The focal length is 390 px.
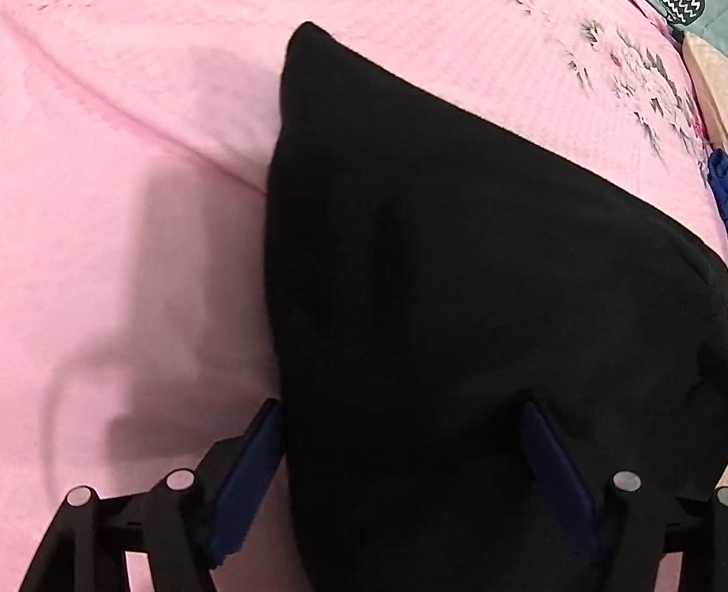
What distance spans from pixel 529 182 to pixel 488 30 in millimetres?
145

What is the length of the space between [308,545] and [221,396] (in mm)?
57

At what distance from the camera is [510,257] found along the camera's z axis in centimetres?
13.5

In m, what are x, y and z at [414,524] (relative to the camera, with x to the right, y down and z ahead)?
(0.015, 0.076, 0.112)

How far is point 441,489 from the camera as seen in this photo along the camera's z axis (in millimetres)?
115

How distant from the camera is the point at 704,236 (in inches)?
11.11

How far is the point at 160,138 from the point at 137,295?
2.44 inches

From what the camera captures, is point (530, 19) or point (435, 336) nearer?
point (435, 336)

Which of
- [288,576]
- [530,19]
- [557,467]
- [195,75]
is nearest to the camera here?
[557,467]

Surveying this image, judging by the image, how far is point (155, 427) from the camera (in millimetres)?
108

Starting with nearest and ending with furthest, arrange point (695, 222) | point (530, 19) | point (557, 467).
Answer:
point (557, 467), point (530, 19), point (695, 222)

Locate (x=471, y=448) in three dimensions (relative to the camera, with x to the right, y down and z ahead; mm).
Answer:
(35, 51, 119)

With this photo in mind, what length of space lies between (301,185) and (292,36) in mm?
89

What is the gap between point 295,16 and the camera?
0.158 metres

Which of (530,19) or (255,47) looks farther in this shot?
(530,19)

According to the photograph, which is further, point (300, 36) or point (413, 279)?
point (300, 36)

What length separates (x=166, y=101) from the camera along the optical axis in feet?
0.425

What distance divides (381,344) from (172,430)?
0.075 metres

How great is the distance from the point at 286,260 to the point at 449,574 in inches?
4.87

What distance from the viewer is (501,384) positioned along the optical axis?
0.124m

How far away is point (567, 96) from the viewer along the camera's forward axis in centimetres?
22.4

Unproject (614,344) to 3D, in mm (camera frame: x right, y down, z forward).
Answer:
(110, 21, 143)

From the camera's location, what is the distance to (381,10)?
0.178 metres
